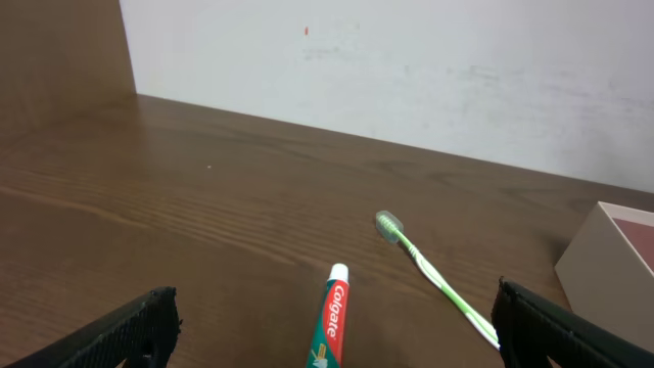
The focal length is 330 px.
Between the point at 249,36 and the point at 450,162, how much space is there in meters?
0.41

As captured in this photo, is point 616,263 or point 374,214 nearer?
point 616,263

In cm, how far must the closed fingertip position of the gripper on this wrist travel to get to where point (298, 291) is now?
21.8

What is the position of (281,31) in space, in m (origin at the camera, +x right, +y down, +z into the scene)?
(-0.082, -0.261, 0.561)

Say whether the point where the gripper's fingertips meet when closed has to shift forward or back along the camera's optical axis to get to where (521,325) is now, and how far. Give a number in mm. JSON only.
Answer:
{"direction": "back", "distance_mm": 19}

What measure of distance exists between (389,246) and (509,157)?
0.35 meters

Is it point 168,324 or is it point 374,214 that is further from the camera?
point 374,214

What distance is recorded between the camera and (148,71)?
65.8 centimetres

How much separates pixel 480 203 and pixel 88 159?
1.810 ft

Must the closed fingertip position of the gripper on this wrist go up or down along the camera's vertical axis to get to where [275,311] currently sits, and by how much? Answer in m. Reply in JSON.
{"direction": "down", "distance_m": 0.074}

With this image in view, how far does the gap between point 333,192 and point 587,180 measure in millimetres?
457

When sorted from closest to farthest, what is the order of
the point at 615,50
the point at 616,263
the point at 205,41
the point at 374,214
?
the point at 616,263 → the point at 374,214 → the point at 615,50 → the point at 205,41

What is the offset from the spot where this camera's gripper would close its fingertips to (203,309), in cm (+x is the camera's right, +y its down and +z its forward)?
(-10.4, 7.0, 18.1)

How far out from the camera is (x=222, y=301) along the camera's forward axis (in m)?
0.28

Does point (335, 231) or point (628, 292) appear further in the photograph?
point (335, 231)

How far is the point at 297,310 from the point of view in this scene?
286 mm

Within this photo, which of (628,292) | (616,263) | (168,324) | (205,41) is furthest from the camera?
(205,41)

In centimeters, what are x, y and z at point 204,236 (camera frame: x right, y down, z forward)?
(-13.2, 5.5, 35.1)

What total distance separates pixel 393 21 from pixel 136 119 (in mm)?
472

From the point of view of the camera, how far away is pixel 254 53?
591 millimetres

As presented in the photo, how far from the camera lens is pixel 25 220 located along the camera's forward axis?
1.123 feet

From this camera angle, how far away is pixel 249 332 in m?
0.26

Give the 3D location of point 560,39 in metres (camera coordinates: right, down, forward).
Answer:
(0.336, -0.212, 0.478)

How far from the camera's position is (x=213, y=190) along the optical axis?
0.43 meters

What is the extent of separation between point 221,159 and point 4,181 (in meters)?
0.25

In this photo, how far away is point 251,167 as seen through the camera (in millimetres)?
487

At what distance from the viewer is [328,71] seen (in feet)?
1.89
